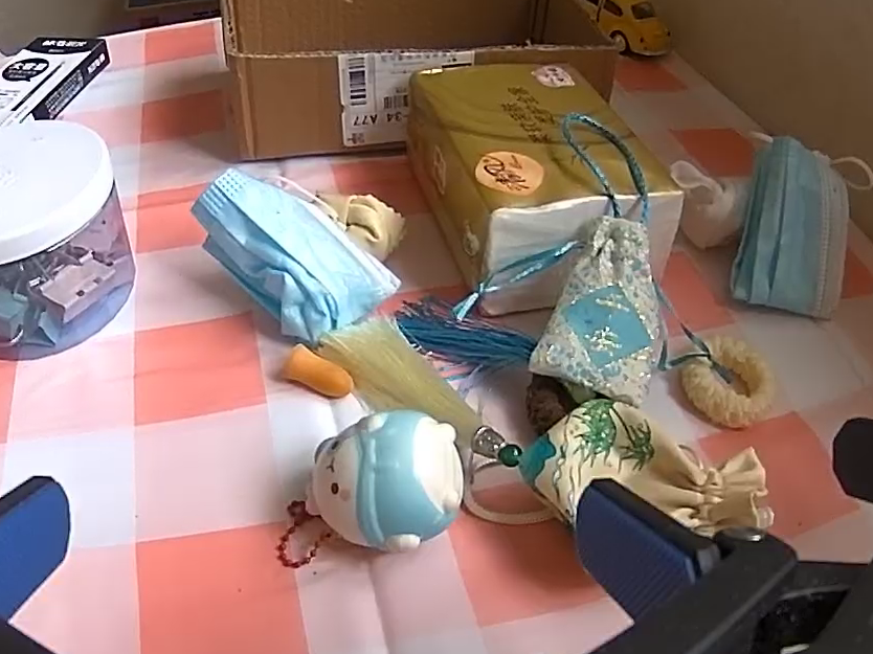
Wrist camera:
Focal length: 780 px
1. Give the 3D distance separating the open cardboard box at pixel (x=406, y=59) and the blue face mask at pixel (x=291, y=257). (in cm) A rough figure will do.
15 cm
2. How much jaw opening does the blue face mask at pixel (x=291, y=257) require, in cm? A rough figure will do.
5 cm
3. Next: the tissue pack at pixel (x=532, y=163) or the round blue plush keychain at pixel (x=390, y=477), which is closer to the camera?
the round blue plush keychain
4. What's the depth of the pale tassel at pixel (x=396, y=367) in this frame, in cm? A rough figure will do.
31 cm
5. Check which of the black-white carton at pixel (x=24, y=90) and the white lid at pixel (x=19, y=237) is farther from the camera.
the black-white carton
